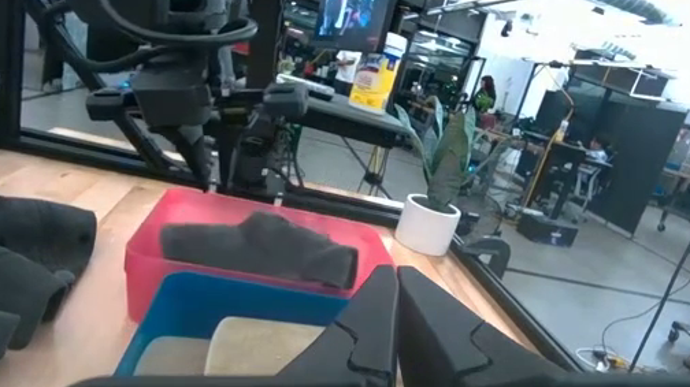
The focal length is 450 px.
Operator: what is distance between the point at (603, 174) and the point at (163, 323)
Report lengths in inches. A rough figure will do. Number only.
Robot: 186
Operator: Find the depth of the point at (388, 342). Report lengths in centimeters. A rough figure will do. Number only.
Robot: 7
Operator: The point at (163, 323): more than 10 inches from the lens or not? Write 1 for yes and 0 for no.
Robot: 1
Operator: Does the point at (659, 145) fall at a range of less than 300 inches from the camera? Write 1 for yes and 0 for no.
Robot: 1
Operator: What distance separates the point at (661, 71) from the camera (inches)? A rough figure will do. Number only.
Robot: 161
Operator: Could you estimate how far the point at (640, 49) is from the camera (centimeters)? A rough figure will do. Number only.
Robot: 418
